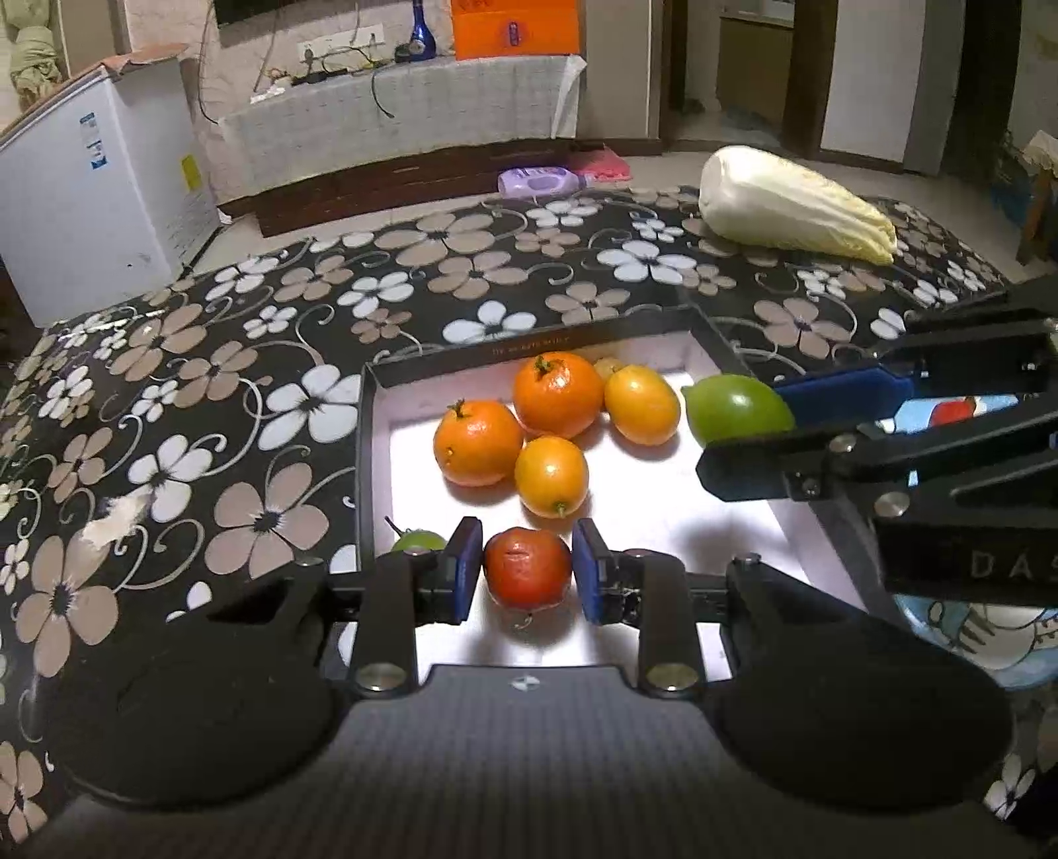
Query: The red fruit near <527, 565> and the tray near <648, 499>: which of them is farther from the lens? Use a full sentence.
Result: Comparing the red fruit near <527, 565> with the tray near <648, 499>, the object at greater depth is the tray.
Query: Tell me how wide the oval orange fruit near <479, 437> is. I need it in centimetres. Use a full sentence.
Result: The true width of the oval orange fruit near <479, 437> is 3.8 centimetres.
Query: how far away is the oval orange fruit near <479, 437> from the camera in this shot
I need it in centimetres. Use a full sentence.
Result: The camera is separated from the oval orange fruit near <479, 437> by 20.4 centimetres.
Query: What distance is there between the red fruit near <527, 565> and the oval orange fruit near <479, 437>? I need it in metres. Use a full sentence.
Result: The segment joining the red fruit near <527, 565> and the oval orange fruit near <479, 437> has a length of 0.073 metres.
